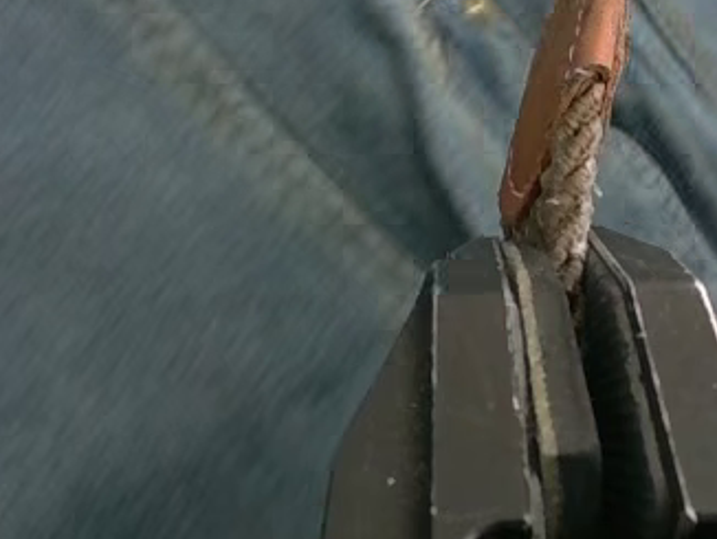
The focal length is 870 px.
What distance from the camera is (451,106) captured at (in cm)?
17.2

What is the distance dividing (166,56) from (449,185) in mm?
55

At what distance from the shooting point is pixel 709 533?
0.179ft

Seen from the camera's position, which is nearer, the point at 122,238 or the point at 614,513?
the point at 614,513

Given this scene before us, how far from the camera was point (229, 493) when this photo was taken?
12.4cm

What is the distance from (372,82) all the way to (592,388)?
0.364 ft

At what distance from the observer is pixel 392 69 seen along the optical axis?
0.564ft

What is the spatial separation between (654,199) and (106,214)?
0.364 feet

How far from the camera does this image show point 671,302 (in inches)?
2.70

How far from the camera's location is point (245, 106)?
15.7cm

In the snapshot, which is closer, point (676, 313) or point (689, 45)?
point (676, 313)

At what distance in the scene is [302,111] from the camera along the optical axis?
161 millimetres

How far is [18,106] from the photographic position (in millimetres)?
143

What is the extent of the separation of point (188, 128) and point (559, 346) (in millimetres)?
99

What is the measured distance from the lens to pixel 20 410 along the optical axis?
0.395 ft

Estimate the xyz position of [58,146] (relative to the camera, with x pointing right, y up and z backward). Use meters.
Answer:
(-0.046, 0.019, -0.142)

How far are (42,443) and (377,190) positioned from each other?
0.07 meters

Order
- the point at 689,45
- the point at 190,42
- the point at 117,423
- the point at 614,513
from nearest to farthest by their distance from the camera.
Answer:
the point at 614,513 < the point at 117,423 < the point at 190,42 < the point at 689,45

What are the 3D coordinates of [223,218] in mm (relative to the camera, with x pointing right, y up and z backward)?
(-22, 8, -146)

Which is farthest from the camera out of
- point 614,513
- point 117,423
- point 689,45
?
point 689,45

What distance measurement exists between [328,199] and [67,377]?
0.05 meters

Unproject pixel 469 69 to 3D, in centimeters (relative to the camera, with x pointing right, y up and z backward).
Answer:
(2.3, 4.1, -17.8)

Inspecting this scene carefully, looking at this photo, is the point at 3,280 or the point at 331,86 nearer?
the point at 3,280
